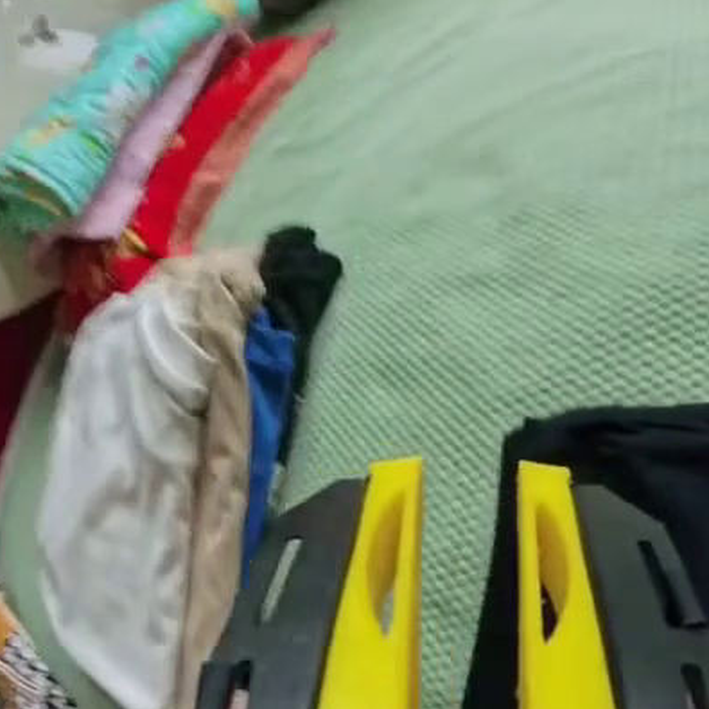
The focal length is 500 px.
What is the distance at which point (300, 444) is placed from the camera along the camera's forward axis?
358 mm

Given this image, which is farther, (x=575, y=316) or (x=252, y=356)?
(x=252, y=356)

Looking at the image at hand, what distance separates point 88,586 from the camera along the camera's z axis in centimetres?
36.1

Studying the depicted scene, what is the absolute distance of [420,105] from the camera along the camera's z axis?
20.28 inches

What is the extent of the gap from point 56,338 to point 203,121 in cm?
48.8

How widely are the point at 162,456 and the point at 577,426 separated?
0.25 metres

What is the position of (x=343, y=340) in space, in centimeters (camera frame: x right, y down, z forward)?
(-0.8, -1.1, 38.1)

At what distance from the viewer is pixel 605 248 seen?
0.884ft

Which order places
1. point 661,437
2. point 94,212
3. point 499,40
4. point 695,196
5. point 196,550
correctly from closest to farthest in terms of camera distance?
point 661,437 < point 695,196 < point 196,550 < point 499,40 < point 94,212

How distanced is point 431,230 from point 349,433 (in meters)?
0.16

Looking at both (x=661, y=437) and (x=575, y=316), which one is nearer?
(x=661, y=437)

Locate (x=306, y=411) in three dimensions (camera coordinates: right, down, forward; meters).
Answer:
(-0.036, 0.040, 0.370)

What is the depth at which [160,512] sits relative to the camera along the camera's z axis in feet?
1.07

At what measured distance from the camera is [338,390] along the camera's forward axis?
1.175ft

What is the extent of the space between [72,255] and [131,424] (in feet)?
2.20

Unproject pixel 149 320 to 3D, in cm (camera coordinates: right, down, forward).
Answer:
(-14.4, -2.9, 35.3)

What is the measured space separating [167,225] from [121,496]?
52.8cm

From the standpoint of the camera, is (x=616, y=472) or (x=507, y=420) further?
(x=507, y=420)

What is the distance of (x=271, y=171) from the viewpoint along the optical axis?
70.1 centimetres

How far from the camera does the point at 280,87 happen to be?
0.88 m

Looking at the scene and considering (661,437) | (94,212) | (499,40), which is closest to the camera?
(661,437)

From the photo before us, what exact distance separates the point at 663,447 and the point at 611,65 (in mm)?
345

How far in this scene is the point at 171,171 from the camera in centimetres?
79.4
